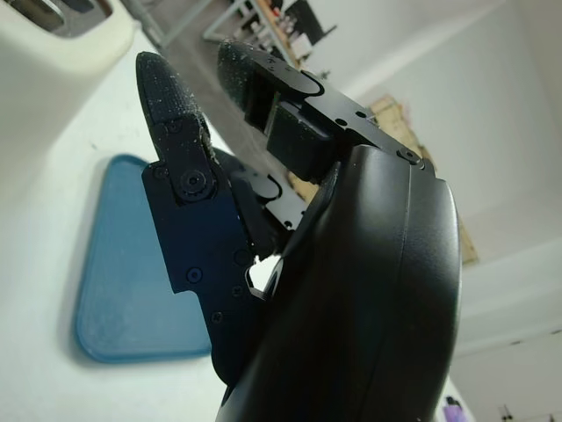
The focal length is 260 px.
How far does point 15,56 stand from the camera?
4.44 inches

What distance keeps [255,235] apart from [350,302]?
0.034 metres

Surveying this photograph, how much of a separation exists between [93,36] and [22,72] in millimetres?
56

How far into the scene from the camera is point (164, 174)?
0.247 feet

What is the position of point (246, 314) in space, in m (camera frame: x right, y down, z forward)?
(-0.007, 0.028, 0.070)

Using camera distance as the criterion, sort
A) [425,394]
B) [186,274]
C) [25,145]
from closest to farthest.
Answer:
[425,394]
[186,274]
[25,145]

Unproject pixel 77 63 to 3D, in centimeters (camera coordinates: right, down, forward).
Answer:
(-10.5, -7.7, 14.0)

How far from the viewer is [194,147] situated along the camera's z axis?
7.6cm

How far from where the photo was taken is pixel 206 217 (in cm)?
7.4

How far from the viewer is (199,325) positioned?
1.038 feet

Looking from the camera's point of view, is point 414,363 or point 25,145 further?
point 25,145

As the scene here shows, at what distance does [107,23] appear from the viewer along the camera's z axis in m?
0.175

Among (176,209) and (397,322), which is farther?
(176,209)

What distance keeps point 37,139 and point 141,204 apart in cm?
17.4

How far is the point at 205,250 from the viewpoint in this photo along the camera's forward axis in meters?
0.073

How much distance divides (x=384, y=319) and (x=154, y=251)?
1.016 feet

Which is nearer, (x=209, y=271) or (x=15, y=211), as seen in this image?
(x=209, y=271)

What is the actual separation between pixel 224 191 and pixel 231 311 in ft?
0.108

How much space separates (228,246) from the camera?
0.073 meters

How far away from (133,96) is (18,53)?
0.299m

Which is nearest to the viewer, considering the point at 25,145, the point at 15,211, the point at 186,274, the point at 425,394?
the point at 425,394

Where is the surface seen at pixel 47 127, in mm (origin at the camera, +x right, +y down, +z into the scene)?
(-133, -48, 154)

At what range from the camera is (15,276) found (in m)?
0.201
